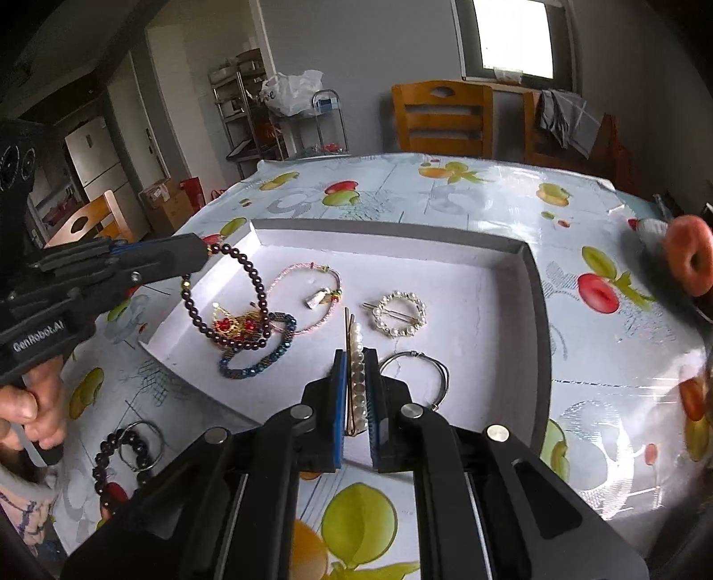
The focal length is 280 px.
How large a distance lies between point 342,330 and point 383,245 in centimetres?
9.4

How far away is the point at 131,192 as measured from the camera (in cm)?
227.7

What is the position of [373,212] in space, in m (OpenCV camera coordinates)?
(0.026, -0.101, 0.336)

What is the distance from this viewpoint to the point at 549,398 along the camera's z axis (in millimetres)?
104

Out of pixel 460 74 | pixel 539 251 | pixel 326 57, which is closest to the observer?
pixel 539 251

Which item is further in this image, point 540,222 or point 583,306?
point 540,222

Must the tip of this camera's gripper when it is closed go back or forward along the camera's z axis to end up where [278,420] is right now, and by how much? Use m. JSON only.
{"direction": "back", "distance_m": 0.056}

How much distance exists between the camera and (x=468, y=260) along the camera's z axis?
0.23m

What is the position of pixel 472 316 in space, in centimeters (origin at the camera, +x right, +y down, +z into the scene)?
(8.9, 1.8, 19.1)

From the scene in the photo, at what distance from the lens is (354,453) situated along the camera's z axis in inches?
5.44

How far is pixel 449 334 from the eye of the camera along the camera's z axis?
18.5cm

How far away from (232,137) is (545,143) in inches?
98.09

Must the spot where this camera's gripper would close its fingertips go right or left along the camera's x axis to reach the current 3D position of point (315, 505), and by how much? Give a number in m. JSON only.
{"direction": "left", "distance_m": 0.022}

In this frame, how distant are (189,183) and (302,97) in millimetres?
1388

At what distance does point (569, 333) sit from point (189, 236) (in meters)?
0.26

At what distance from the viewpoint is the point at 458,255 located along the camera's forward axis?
22.8 cm

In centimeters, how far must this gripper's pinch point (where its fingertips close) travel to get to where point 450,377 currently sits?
7.1

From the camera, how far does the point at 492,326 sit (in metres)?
0.18

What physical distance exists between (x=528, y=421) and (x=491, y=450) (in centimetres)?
8.5

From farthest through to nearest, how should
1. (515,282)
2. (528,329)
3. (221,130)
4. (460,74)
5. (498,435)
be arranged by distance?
(221,130)
(460,74)
(515,282)
(528,329)
(498,435)

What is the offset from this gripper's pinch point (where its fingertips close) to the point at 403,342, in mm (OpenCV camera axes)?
(34, -2, 59)

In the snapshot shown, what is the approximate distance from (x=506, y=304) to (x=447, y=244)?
73 mm

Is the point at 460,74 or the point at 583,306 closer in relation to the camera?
the point at 583,306

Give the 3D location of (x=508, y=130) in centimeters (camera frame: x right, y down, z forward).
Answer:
(63.5, -66.3, 84.0)

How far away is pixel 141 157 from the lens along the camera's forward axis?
213.8cm

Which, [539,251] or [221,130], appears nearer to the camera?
[539,251]

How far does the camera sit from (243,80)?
1.70 metres
